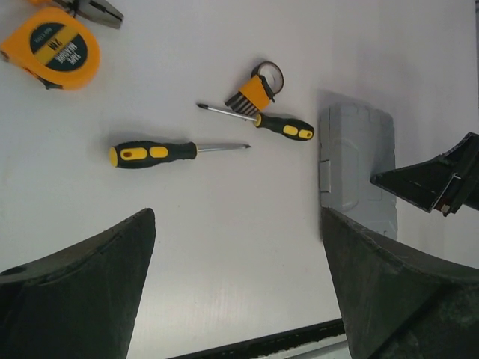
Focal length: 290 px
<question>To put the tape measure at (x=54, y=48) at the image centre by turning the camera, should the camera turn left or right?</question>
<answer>Left</answer>
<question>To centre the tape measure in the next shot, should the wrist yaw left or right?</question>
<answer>Left</answer>
